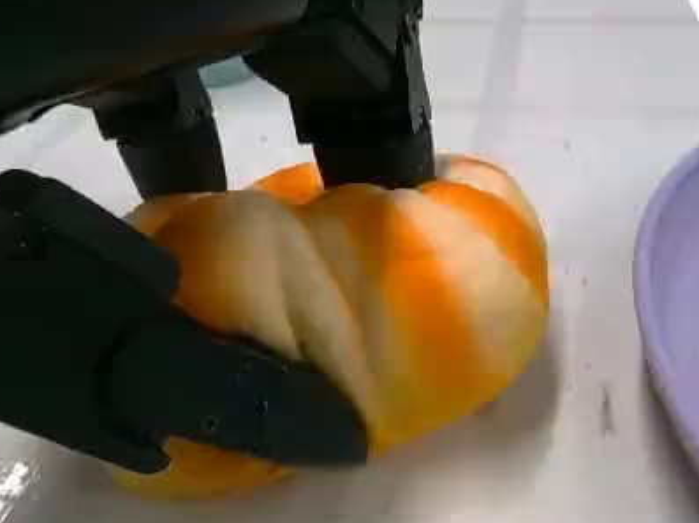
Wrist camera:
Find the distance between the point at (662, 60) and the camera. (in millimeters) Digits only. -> 295
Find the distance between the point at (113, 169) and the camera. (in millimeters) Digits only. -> 264
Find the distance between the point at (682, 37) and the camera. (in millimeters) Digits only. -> 311
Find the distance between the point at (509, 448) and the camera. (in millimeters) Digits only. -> 152
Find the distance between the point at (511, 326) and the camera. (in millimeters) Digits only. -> 131
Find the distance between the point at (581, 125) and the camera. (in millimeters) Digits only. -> 257
